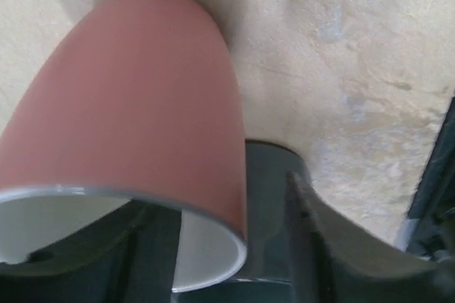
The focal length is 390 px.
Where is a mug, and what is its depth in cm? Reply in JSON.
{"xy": [122, 132], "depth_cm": 9.7}
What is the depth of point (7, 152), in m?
0.098
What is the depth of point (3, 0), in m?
0.165
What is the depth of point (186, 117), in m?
0.109
